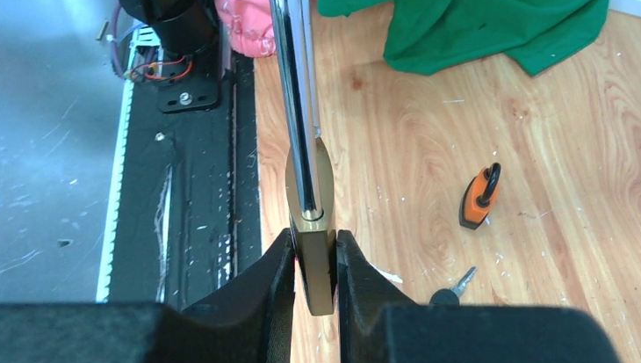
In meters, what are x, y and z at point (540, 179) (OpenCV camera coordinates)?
(0.208, -0.002, 0.348)

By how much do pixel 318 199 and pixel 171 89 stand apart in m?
0.389

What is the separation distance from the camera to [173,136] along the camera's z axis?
1.376ft

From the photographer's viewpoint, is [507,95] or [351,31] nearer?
[507,95]

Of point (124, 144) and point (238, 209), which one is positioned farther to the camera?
point (124, 144)

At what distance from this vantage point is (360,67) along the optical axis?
42.8cm

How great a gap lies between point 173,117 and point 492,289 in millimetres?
370

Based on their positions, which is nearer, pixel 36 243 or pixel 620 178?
pixel 620 178

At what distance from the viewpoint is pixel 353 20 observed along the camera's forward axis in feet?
1.500

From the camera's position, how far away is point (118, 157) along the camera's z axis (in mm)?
418

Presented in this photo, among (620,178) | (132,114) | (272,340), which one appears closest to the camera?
(272,340)

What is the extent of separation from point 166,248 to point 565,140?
15.90 inches

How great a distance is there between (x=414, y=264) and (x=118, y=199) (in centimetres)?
30.6

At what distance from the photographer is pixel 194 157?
40.7cm

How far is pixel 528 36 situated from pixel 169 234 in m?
0.426

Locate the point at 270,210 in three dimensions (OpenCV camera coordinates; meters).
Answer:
(-0.049, 0.029, 0.373)

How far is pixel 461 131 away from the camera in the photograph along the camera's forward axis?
1.244 ft

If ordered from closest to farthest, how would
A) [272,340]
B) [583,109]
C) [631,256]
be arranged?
[272,340] < [631,256] < [583,109]

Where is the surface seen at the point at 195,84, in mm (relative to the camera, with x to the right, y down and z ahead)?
(-142, -110, 438)

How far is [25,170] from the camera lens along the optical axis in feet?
1.400

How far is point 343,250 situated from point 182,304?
28.2 cm

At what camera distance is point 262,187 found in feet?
1.262

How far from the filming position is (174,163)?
0.406 metres
